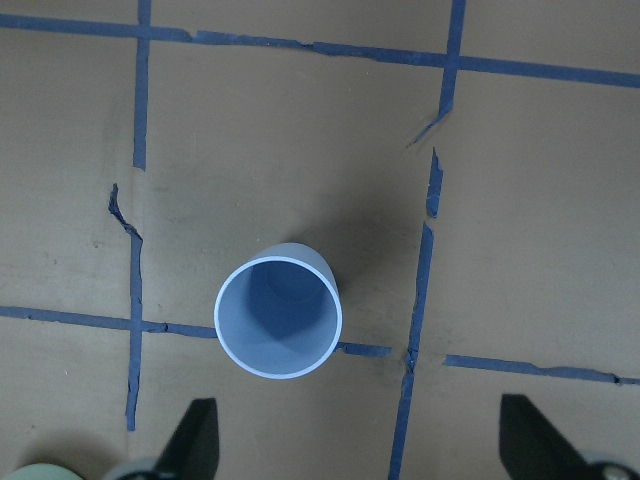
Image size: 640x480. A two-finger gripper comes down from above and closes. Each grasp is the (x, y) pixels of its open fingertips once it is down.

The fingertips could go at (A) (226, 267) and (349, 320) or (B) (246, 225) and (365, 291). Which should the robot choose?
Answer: A

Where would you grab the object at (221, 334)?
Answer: [[221, 279], [345, 328]]

